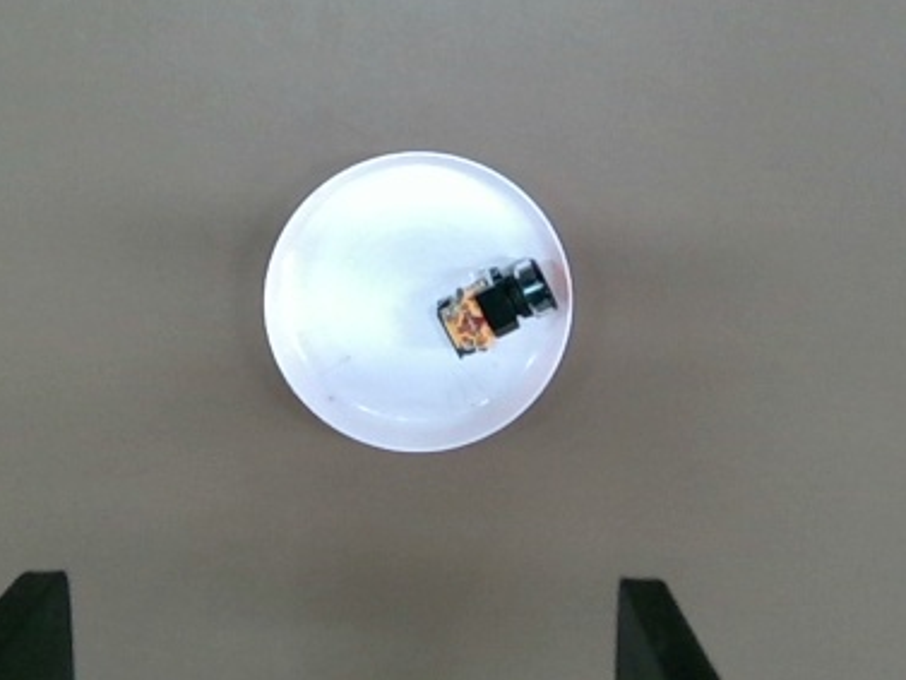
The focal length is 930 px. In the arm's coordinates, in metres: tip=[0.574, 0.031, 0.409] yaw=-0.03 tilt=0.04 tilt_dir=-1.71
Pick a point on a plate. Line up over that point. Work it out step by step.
Plate: pixel (404, 224)
Where the gripper would land: (393, 254)
Error right in the image ≈ 0.007 m
Error up in the image ≈ 0.018 m
Image right, in the arm's axes = (cos(yaw), sin(yaw)) = (cos(-0.03), sin(-0.03)) = (1.000, -0.030)
Image up, in the arm's axes = (-sin(yaw), cos(yaw)) = (0.030, 1.000)
Move = error right · image right + error up · image up = 0.007 · (1.000, -0.030) + 0.018 · (0.030, 1.000) = (0.008, 0.018) m
Goal = tip + move = (0.574, 0.031) + (0.008, 0.018) = (0.582, 0.049) m
Distance to move = √(0.008² + 0.018²) = 0.01970 m
Lined up before moving (within 0.02 m)? 0.01970 < 0.02, so yes
